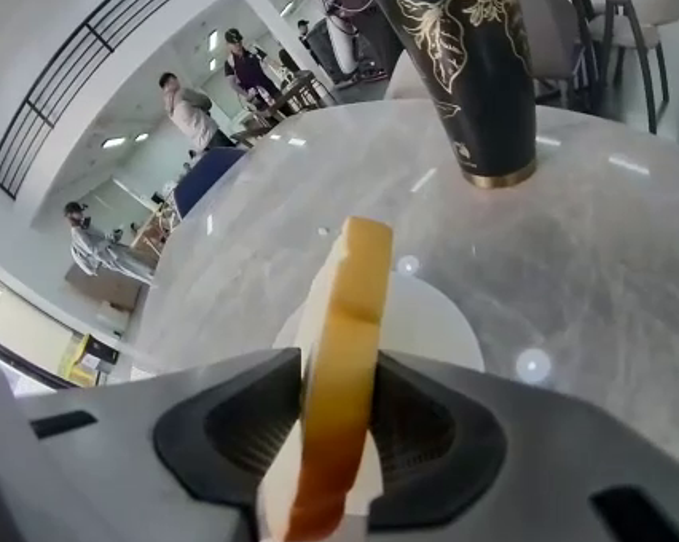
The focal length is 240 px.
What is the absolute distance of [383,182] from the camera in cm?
25.3

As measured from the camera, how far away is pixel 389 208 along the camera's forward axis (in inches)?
8.95

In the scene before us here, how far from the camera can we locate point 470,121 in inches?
5.12

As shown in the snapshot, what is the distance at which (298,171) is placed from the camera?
0.396 m

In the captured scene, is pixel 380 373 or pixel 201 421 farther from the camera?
pixel 380 373

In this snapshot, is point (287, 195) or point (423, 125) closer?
point (423, 125)

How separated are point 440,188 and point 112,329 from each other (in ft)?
16.612

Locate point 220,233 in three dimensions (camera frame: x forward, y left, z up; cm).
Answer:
(44.2, 23.5, 7.0)

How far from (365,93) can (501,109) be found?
128.44 inches

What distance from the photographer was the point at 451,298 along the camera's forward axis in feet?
0.504

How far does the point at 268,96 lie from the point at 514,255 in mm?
2474

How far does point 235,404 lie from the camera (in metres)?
0.070

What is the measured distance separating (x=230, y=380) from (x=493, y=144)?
201mm

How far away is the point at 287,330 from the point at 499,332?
155 millimetres

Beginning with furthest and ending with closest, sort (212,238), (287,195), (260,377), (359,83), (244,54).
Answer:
1. (359,83)
2. (244,54)
3. (212,238)
4. (287,195)
5. (260,377)

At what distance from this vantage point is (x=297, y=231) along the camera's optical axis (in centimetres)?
29.2

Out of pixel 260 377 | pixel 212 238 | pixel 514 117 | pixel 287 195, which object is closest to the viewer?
pixel 260 377

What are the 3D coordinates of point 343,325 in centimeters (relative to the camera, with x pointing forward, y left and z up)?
(10.0, -0.2, -2.3)

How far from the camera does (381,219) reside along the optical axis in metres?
0.226

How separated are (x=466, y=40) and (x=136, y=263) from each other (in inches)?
125.83

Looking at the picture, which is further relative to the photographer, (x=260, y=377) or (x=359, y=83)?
(x=359, y=83)

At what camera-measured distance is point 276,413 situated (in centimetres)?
9.4

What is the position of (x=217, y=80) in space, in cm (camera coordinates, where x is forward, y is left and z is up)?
(342.1, 233.1, 359.7)
